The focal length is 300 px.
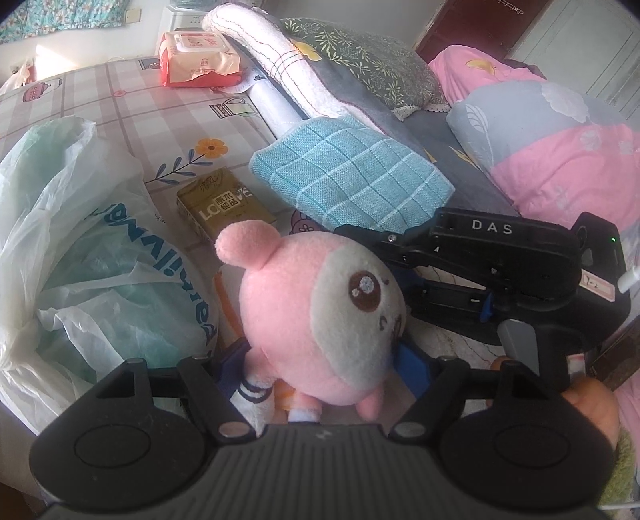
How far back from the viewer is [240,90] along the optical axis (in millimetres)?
366

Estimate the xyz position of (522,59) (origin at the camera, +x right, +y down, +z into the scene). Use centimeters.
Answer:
(161.8, -173.2, 153.8)

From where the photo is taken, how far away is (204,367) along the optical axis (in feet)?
0.30

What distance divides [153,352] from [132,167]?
135 mm

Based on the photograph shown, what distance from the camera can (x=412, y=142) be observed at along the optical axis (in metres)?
0.30

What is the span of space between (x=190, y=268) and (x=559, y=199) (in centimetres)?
50.4

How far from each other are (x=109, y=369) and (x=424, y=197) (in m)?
0.27

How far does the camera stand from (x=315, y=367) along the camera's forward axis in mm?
121

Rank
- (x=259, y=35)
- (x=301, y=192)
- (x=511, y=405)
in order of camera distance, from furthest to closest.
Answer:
(x=259, y=35) → (x=301, y=192) → (x=511, y=405)

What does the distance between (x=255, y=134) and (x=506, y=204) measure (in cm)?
41.5

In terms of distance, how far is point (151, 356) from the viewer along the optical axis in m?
0.11

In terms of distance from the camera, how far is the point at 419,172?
0.877 feet

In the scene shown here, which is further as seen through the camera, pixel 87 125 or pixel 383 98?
pixel 383 98

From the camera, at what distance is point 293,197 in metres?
0.23

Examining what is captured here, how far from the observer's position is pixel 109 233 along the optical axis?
115 mm

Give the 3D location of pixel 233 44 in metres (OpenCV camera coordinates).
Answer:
(-0.138, -0.354, 0.348)

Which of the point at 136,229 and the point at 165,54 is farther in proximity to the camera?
the point at 165,54

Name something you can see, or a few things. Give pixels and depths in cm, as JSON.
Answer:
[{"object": "pink plush toy", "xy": [312, 316], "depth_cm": 12.3}, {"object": "white plastic bag", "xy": [80, 240], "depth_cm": 10.2}, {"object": "red wipes pack", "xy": [196, 60], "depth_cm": 30.5}, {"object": "yellow box", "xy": [224, 204], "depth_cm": 22.2}, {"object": "folded teal checked cloth", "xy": [348, 176], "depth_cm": 23.7}]
